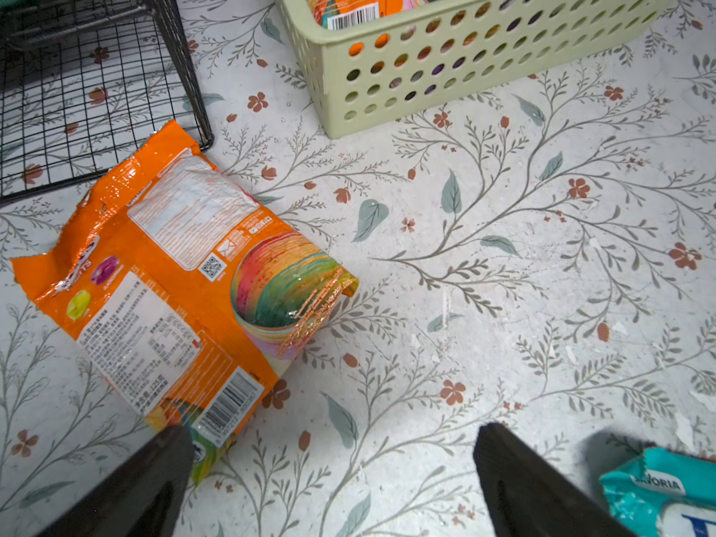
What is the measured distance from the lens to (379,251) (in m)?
0.202

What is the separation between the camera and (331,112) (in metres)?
0.194

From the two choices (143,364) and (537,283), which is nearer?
(143,364)

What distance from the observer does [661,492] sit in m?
0.167

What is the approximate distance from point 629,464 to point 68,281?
0.320 metres

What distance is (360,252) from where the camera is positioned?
0.201m

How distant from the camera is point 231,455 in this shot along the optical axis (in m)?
0.163

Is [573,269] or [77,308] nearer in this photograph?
[77,308]

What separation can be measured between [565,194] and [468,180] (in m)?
0.068

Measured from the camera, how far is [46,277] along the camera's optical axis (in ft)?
0.519

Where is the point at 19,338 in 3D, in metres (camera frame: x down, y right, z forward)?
(0.041, -0.211, 0.167)

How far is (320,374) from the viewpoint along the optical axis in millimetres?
178

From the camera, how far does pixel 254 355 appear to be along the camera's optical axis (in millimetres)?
153

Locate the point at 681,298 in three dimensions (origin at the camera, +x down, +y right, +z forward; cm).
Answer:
(1.8, 20.2, 21.1)

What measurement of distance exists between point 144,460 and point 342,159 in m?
0.195

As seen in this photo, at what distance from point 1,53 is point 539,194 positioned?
0.439 m

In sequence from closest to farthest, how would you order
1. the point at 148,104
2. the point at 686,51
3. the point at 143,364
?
1. the point at 143,364
2. the point at 148,104
3. the point at 686,51
